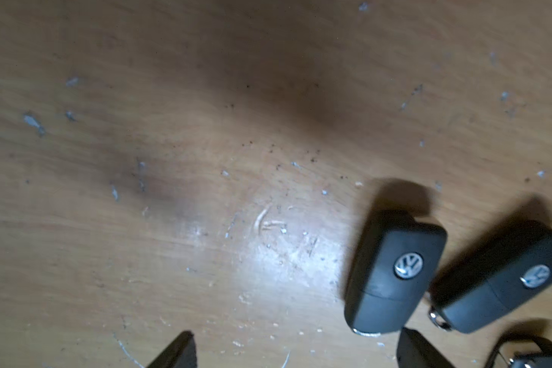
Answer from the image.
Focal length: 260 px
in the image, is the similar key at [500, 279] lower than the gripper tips no
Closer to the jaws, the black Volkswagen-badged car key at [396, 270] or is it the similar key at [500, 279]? black Volkswagen-badged car key
